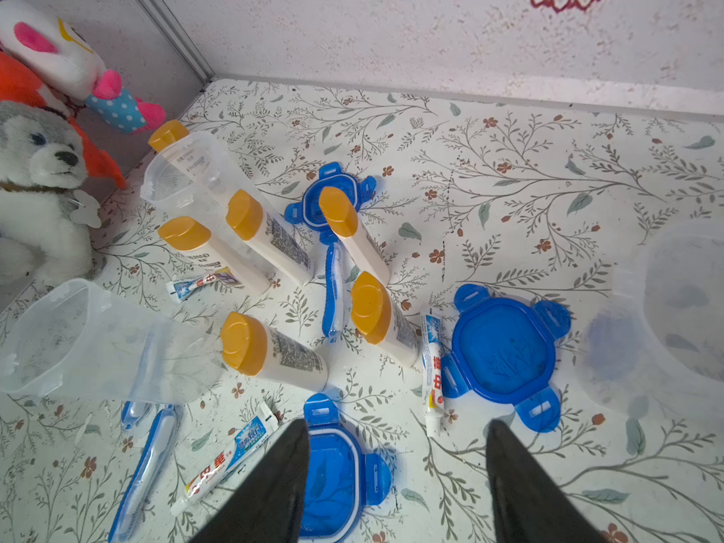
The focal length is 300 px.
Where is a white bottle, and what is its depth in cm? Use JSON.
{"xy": [185, 234], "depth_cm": 27.0}
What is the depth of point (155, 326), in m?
0.275
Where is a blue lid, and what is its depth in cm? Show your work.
Position in the image: (498, 363)
Endpoints: (452, 347), (553, 367)
Size in the image = √((553 − 452)² + (367 − 347)²) = 103 px
True size ≈ 8.5 cm
Depth = focal length × true size / size in the image = 300 × 8.5 / 103 = 24.8 cm
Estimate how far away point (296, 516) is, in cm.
8.4
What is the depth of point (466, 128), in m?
0.407
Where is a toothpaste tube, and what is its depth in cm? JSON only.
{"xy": [251, 438], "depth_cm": 28.9}
